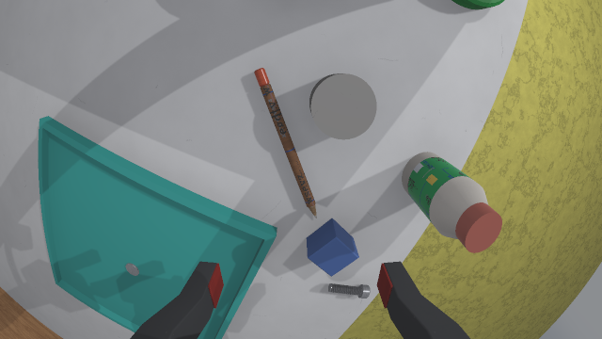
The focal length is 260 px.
Query: Say the depth of the bottle at column 451, row 201. A rough figure will do.
Result: Roughly 15 cm from the viewpoint.
Query: From this vantage point, how far off is the tray at column 137, row 233? A rough figure will do.
Result: The tray at column 137, row 233 sits about 24 cm away.
Query: Taking depth into account, what's the distance between the point at column 508, row 159 and the bottle at column 451, row 201? A rough figure will do.
Result: ~149 cm
Query: What depth would a depth sensor at the camera report for the pen at column 285, row 138? A rough figure will do.
Result: It's about 20 cm away.
Query: Of the two, the coin at column 132, row 269 and the cylinder at column 342, row 105, which is closest to the camera?
Result: Going with the cylinder.
